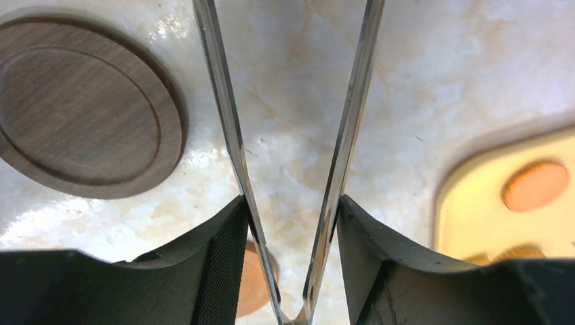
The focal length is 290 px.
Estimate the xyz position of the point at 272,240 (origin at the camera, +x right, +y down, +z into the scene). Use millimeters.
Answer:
(-13, 54, 204)

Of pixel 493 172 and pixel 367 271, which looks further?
pixel 493 172

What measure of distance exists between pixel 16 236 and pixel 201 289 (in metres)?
0.177

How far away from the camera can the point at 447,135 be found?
0.174 metres

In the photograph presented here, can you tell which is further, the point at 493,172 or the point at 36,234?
the point at 493,172

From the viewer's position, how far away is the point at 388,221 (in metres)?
0.209

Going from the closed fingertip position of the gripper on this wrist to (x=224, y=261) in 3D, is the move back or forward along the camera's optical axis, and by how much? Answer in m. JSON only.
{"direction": "back", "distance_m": 0.059}

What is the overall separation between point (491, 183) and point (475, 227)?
0.141 feet

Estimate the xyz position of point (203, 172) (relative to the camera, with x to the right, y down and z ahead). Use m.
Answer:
(-0.050, 0.006, 0.166)

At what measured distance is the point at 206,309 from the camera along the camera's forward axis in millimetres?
72

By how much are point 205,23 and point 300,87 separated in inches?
2.02

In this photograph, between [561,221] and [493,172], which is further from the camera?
[561,221]

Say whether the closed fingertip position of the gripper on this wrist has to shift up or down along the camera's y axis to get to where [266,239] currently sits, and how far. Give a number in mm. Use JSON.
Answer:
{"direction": "down", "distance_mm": 34}

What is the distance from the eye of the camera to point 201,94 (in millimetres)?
141

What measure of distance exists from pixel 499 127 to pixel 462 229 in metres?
0.087

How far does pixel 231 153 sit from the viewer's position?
6.36 inches

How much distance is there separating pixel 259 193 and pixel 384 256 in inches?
4.50

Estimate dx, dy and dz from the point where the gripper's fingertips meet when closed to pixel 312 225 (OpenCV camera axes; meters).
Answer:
(0.014, 0.024, 0.051)

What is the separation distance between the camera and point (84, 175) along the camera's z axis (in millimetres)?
149

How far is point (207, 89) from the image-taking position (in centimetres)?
14.1

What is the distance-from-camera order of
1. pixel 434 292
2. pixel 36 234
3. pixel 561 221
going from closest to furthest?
pixel 434 292
pixel 36 234
pixel 561 221

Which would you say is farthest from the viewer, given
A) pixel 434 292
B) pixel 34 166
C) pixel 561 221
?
pixel 561 221

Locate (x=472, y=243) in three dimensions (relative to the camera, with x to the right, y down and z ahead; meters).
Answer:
(0.146, 0.065, 0.234)

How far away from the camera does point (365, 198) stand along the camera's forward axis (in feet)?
0.636

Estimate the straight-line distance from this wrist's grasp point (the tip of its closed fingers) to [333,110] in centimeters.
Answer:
5.3

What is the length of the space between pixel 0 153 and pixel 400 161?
0.209 meters

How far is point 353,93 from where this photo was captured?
0.499ft
